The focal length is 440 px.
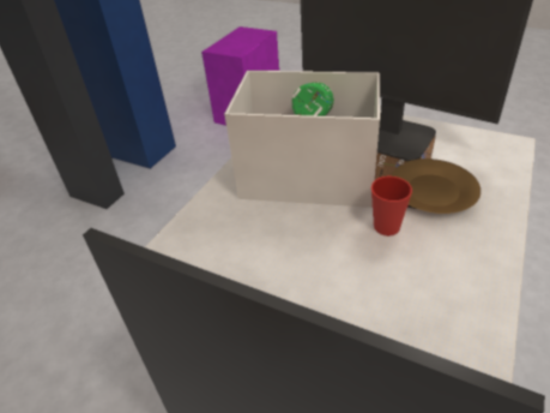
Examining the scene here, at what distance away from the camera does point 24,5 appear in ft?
5.236

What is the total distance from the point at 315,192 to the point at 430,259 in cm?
27.3

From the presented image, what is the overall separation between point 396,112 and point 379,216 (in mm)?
372

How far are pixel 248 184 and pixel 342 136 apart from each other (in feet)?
0.796

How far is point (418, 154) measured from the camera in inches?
42.49

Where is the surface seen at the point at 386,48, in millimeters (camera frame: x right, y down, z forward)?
(261, -369, 1015)

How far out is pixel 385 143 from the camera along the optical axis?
3.687ft

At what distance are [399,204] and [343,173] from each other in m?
0.143

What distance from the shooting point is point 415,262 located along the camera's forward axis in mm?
842

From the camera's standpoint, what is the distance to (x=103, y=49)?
2060 mm

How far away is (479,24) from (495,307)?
1.817 ft

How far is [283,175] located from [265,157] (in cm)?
5.7

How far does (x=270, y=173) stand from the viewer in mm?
950

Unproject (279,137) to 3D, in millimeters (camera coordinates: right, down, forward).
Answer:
(10, -139, 884)

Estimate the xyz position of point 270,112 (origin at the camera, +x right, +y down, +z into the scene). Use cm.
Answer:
(-1.1, -23.0, 107.5)

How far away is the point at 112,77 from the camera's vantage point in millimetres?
2153

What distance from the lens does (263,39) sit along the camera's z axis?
2.583 meters

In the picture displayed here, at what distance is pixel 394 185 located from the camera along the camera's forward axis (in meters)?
0.883
